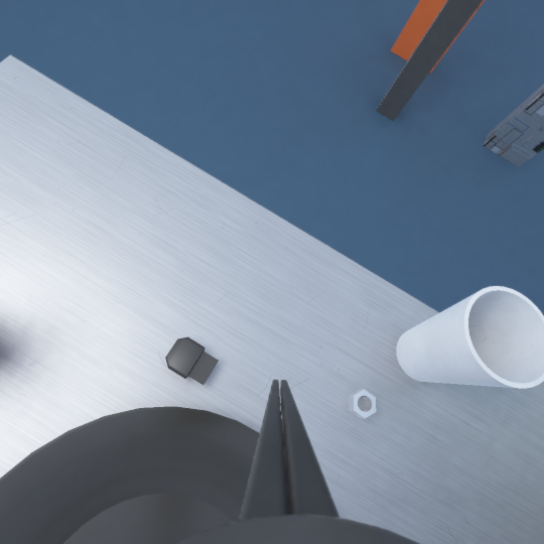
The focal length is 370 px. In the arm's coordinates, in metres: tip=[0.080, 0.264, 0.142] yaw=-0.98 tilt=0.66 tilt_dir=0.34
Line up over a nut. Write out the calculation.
Nut: pixel (369, 403)
Where the gripper would land if it went straight down: (226, 397)
Offset right in the picture ≈ 0.117 m
Offset up in the picture ≈ 0.000 m
Picture right, in the arm's axes = (cos(yaw), sin(yaw)) = (cos(-0.98), sin(-0.98)) = (0.557, -0.830)
Picture up, in the arm's axes = (-sin(yaw), cos(yaw)) = (0.830, 0.557)
Move = offset right × picture right + offset up × picture up = 0.117 × (0.557, -0.830) + 0.000 × (0.830, 0.557) = (0.065, -0.097) m
New position = tip + move = (0.080, 0.264) + (0.065, -0.097) = (0.145, 0.167) m
Length of the move = √(0.065² + (-0.097)²) = 0.117 m
Lined up already (within 0.02 m)? 0.117 ≥ 0.02, so no
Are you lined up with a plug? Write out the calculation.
Plug: pixel (190, 360)
Where the gripper would land if it went straight down: (226, 397)
Offset right in the picture ≈ -0.030 m
Offset up in the picture ≈ 0.025 m
Picture right, in the arm's axes = (cos(yaw), sin(yaw)) = (cos(-0.98), sin(-0.98)) = (0.557, -0.830)
Picture up, in the arm's axes = (-sin(yaw), cos(yaw)) = (0.830, 0.557)
Move = offset right × picture right + offset up × picture up = -0.030 × (0.557, -0.830) + 0.025 × (0.830, 0.557) = (0.004, 0.039) m
New position = tip + move = (0.080, 0.264) + (0.004, 0.039) = (0.084, 0.303) m
Length of the move = √(0.004² + 0.039²) = 0.039 m
Lined up (within 0.02 m)? 0.039 ≥ 0.02, so no
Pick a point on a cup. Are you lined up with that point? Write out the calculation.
Cup: pixel (494, 337)
Where the gripper would land if it went straight down: (226, 397)
Offset right in the picture ≈ 0.197 m
Offset up in the picture ≈ 0.050 m
Picture right, in the arm's axes = (cos(yaw), sin(yaw)) = (cos(-0.98), sin(-0.98)) = (0.557, -0.830)
Picture up, in the arm's axes = (-sin(yaw), cos(yaw)) = (0.830, 0.557)
Move = offset right × picture right + offset up × picture up = 0.197 × (0.557, -0.830) + 0.050 × (0.830, 0.557) = (0.151, -0.136) m
New position = tip + move = (0.080, 0.264) + (0.151, -0.136) = (0.231, 0.128) m
Length of the move = √(0.151² + (-0.136)²) = 0.203 m
Lined up (within 0.02 m)? 0.203 ≥ 0.02, so no
